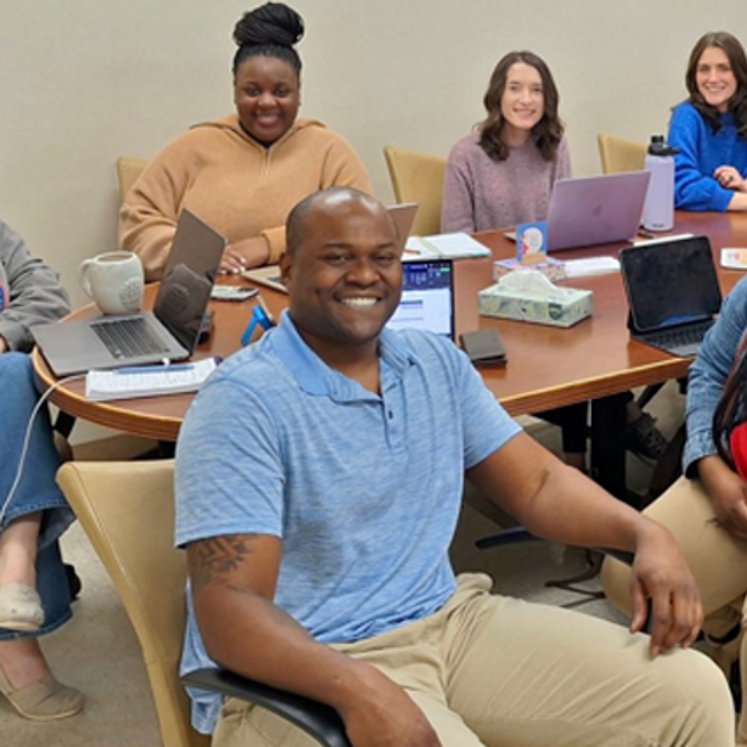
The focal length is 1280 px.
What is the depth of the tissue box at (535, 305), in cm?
273.4
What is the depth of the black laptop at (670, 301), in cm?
267.0
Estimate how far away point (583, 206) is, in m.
3.371
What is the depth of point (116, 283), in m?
2.723
